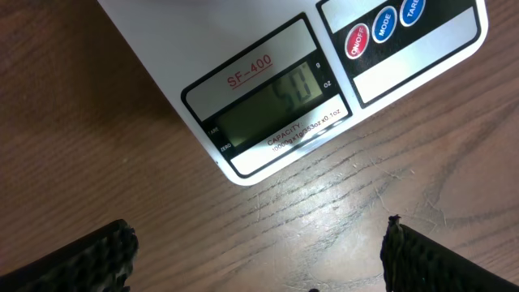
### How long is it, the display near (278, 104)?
Around 52 millimeters

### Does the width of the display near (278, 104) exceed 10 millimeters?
Yes

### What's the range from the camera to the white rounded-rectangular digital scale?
Around 124 millimeters

